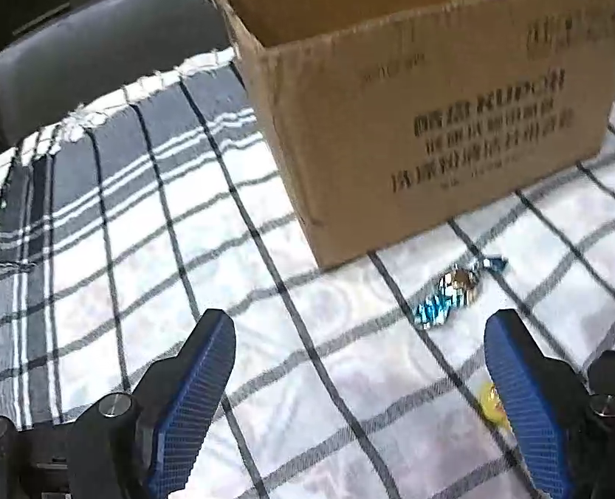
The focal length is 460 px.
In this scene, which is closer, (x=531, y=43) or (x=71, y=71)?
(x=531, y=43)

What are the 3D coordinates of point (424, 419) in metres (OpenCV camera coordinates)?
(0.057, 0.088, 0.215)

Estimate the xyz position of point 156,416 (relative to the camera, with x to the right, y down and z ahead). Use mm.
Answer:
(-30, 33, 83)

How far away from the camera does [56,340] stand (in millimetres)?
298

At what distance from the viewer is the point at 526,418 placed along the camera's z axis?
8.4cm

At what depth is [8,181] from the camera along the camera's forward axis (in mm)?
460

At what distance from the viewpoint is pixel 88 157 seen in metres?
0.442

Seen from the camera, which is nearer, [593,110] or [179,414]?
[179,414]

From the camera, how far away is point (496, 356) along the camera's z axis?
0.107 m

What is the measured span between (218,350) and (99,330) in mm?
225

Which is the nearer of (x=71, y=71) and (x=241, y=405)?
(x=241, y=405)

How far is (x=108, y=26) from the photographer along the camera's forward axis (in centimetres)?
52.6

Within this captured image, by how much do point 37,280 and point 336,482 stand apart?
0.959 feet

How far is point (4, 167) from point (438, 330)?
1.791ft

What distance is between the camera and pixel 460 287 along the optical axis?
0.794 feet

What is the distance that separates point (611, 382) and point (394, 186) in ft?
0.541

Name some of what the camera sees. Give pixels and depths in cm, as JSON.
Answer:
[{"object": "checked tablecloth", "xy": [336, 436], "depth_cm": 22.1}, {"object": "open cardboard box", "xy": [432, 97], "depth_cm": 20.6}, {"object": "blue-silver wrapped candy", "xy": [454, 292], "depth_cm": 24.2}]

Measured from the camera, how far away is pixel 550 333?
0.225 m
